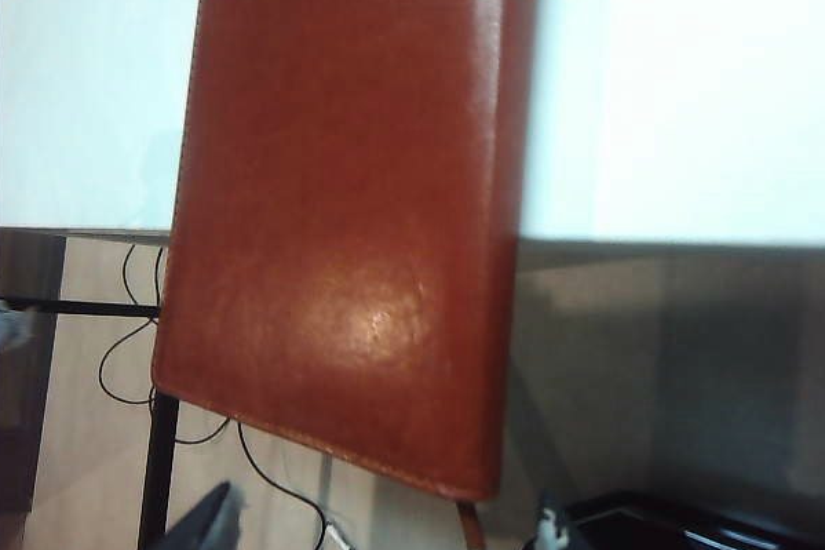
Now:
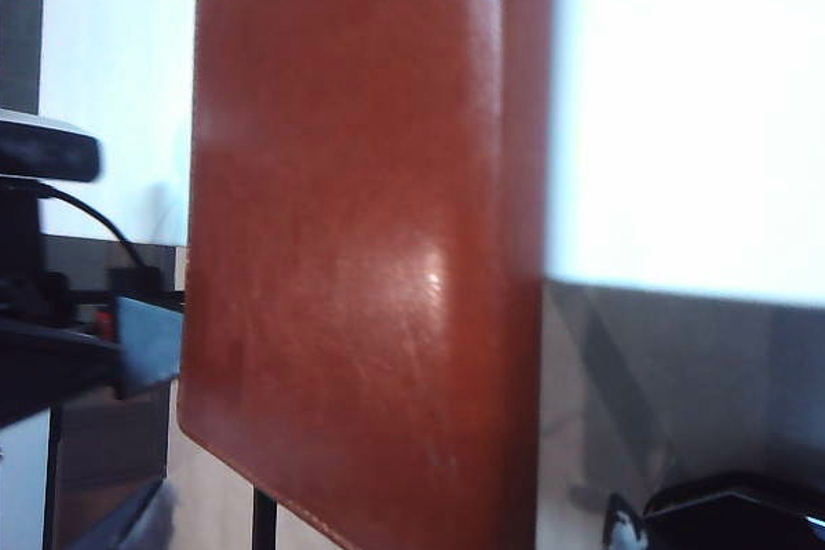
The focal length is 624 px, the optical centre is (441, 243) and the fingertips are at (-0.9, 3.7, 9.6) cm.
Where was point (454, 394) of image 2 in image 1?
[451, 313]
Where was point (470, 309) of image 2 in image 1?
[467, 251]
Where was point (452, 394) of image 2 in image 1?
[448, 314]
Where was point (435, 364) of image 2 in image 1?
[436, 295]
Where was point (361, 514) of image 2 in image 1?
[359, 426]
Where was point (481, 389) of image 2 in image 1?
[473, 311]
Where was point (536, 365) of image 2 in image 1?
[512, 299]
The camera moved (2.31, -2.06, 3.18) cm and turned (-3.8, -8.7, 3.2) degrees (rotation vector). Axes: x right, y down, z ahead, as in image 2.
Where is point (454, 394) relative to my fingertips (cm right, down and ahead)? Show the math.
Match in image 1: (451, 313)
Lens distortion: small
With the camera's turn undone = (451, 313) rotated by (3.8, 8.7, -3.2) degrees = (549, 269)
Disparity in y = 269 − 394 = -125 px
Pixels from centre = 269 − 243 = 26 px
Depth = (focal length × move down − pixels from centre × move ahead) ÷ disparity = (624 × (-2.06) − 26 × 3.18) ÷ (-125) = (-1285.44 − 82.68) ÷ (-125) = -1368.12 ÷ (-125) = 10.9 cm
Right of the camera = (x − centre x) × depth ÷ focal length = (454 − 441) × 10.9 ÷ 624 = 0.2 cm
Down from the camera = (y − centre y) × depth ÷ focal length = (394 − 243) × 10.9 ÷ 624 = 2.6 cm
From the fingertips = (right, down, depth) − fingertips = (0.2, 2.6, 10.9) − (-0.9, 3.7, 9.6) = (1.1, -1.1, 1.3) cm
Would closing now pinch that exact spot? no
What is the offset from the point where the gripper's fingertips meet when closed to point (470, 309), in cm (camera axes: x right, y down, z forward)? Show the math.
Match in image 1: (467, 251)
Lens distortion: small
With the camera's turn undone = (467, 251) rotated by (3.8, 8.7, -3.2) degrees = (563, 205)
Disparity in y = 205 − 309 = -104 px
Pixels from centre = 205 − 243 = -38 px
Depth = (focal length × move down − pixels from centre × move ahead) ÷ disparity = (624 × (-2.06) − (-38) × 3.18) ÷ (-104) = (-1285.44 − (-120.84)) ÷ (-104) = -1164.6 ÷ (-104) = 11.2 cm
Right of the camera = (x − centre x) × depth ÷ focal length = (470 − 441) × 11.2 ÷ 624 = 0.5 cm
Down from the camera = (y − centre y) × depth ÷ focal length = (309 − 243) × 11.2 ÷ 624 = 1.2 cm
From the fingertips = (right, down, depth) − fingertips = (0.5, 1.2, 11.2) − (-0.9, 3.7, 9.6) = (1.4, -2.5, 1.6) cm
Would closing now pinch that exact spot? no
